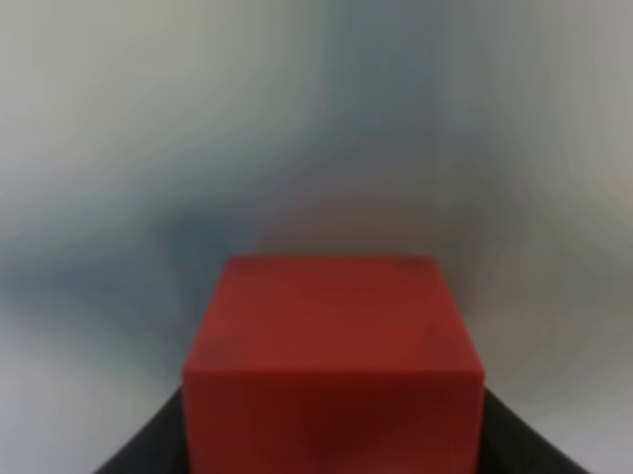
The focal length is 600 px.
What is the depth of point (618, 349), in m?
0.128
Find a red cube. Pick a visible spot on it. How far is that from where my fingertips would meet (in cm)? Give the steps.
Where the fingertips would meet: pixel (338, 386), depth: about 12.4 cm
Red cube: pixel (331, 366), depth: about 8.7 cm
Ahead = object depth - fingertip depth = 8.7 - 12.4 = -3.7 cm
Right of the fingertips: about -0.2 cm
Down from the fingertips: about -1.2 cm
Distance = sqrt(ahead^2 + right^2 + down^2) = sqrt((-3.7)^2 + (-0.2)^2 + (-1.2)^2) = 3.9 cm
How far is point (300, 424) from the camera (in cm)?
8.9
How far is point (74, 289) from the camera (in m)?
0.126
